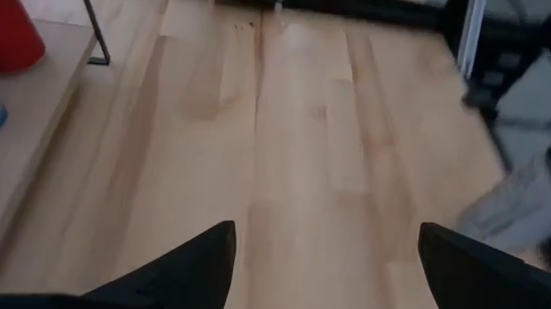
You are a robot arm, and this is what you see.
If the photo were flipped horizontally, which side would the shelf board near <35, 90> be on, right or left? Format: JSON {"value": "right"}
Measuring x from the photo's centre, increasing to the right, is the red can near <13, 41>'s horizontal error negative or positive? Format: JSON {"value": "negative"}
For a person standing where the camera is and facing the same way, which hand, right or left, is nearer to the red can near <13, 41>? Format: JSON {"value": "left"}
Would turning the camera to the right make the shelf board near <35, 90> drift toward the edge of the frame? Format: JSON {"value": "yes"}
